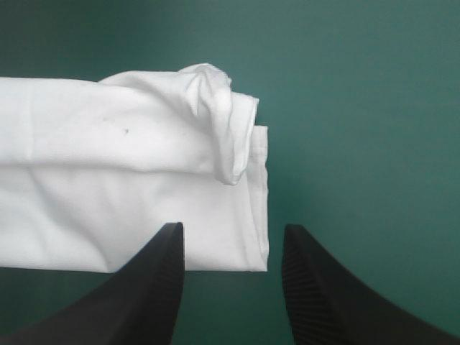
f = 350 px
how far in front of the tool tip is the white cloth at pixel (126, 154), along the approach
Roughly is fine.
11cm.
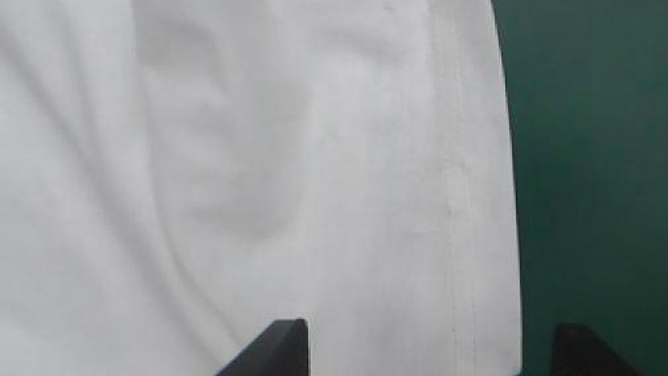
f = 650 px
how far in front of the tool tip is the white cloth at pixel (254, 122), along the approach
Roughly is fine.
11cm.
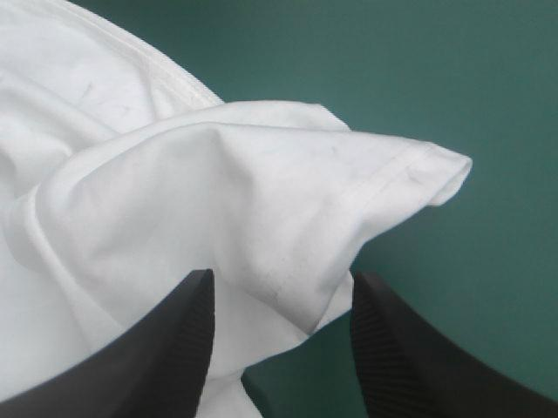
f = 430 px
how far in front of the tool tip is the white cloth at pixel (140, 182), along the approach
Roughly is fine.
4cm.
